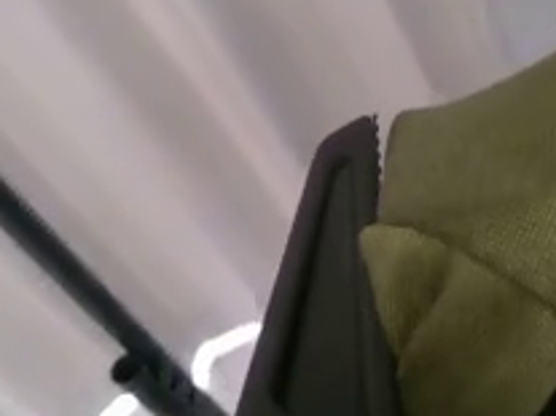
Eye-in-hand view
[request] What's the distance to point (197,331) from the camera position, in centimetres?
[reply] 153
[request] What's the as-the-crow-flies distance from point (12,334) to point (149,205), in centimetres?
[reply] 30
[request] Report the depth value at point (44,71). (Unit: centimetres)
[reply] 112
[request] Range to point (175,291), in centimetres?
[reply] 145
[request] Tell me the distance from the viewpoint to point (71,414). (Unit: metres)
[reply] 1.54
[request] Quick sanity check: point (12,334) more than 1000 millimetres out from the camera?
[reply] Yes
